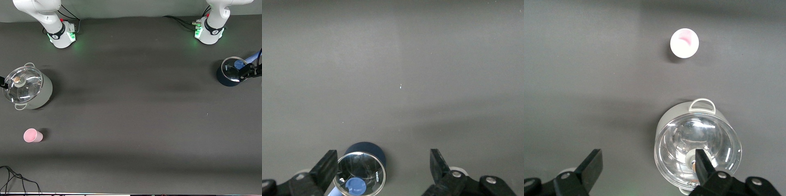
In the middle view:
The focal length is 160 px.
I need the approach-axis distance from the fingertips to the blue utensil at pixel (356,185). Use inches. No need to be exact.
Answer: 11 inches
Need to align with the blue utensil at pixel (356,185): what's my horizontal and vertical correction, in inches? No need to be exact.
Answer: 4 inches to the left; 9 inches down
